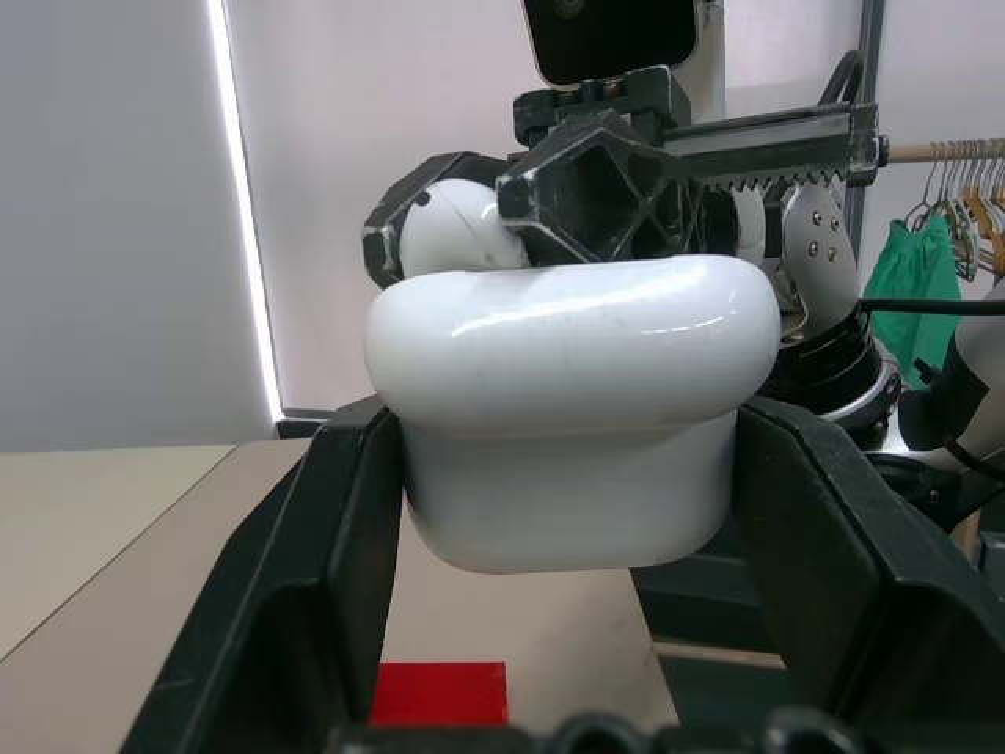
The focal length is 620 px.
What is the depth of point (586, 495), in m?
0.087
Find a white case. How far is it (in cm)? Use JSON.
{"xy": [575, 424], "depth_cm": 7.6}
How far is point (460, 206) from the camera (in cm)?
8.0
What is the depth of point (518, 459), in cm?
8.6
